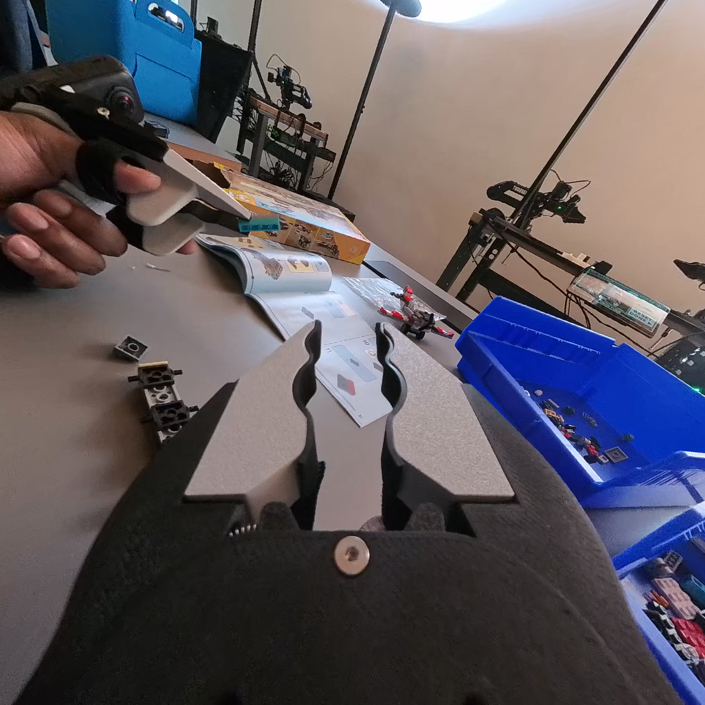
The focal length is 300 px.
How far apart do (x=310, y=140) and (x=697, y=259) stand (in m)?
3.000

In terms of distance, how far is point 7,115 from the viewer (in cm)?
17.2

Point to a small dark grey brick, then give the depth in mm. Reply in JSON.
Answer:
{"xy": [130, 347], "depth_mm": 203}

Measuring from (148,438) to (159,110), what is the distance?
1.431 m

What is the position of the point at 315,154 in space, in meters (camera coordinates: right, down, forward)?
(-0.328, -1.780, 2.653)

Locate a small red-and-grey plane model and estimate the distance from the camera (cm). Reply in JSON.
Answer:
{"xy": [415, 314], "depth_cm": 38.8}

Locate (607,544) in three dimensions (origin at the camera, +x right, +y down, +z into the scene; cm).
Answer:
(21.1, 15.9, 24.6)

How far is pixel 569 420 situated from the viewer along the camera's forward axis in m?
0.401

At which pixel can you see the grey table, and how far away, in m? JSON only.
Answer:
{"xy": [76, 313], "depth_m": 0.214}

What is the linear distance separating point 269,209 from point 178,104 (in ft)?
3.640

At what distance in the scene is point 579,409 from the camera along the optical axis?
0.441m

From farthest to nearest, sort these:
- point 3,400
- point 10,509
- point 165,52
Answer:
point 165,52, point 3,400, point 10,509

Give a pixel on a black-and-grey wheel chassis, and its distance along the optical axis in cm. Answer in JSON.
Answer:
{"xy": [162, 400], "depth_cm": 17.6}

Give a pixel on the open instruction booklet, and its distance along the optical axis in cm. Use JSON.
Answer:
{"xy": [290, 274], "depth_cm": 35.3}

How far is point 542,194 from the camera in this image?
157.7 centimetres

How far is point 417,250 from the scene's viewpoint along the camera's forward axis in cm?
283.2

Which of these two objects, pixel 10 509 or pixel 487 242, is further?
pixel 487 242

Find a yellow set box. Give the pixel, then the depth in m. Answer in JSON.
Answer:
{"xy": [305, 228], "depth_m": 0.486}

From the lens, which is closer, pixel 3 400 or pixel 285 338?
pixel 3 400

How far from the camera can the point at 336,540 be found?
52 mm

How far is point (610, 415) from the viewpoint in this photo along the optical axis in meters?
0.446

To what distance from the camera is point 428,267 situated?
9.194 feet

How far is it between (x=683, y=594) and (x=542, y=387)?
0.262m
